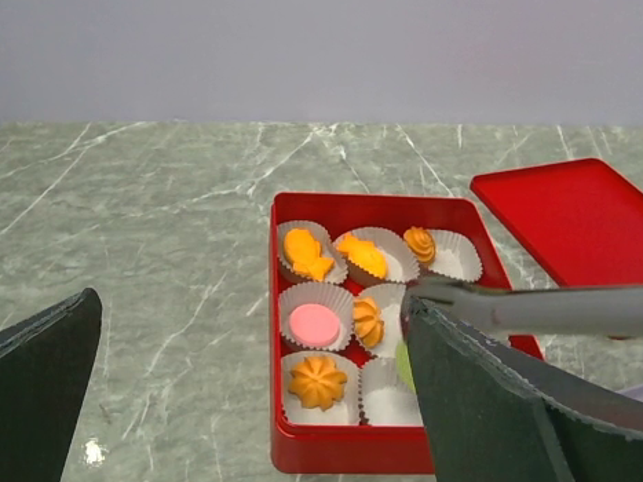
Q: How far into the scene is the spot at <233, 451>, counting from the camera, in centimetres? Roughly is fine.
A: 39 centimetres or so.
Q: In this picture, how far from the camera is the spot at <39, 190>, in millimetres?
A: It's 577 millimetres away.
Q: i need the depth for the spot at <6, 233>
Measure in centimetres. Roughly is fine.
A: About 52 centimetres.
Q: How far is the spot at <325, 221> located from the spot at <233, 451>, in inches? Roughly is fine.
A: ~10 inches
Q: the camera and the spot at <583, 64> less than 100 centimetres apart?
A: Yes.
